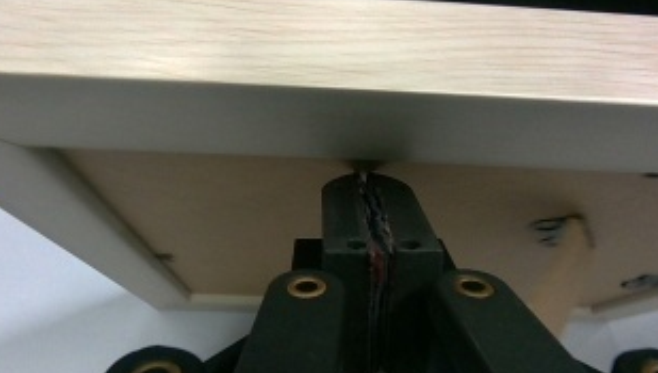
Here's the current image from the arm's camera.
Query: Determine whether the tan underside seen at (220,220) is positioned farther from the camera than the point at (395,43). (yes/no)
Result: yes
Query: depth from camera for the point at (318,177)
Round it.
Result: The depth is 12 cm.
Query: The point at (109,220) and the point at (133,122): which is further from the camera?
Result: The point at (109,220) is further.
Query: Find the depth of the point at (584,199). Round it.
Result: 15 cm, roughly.
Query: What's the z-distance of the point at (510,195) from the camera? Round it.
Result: Depth: 14 cm.
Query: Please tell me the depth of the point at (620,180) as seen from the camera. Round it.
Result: About 13 cm from the camera.
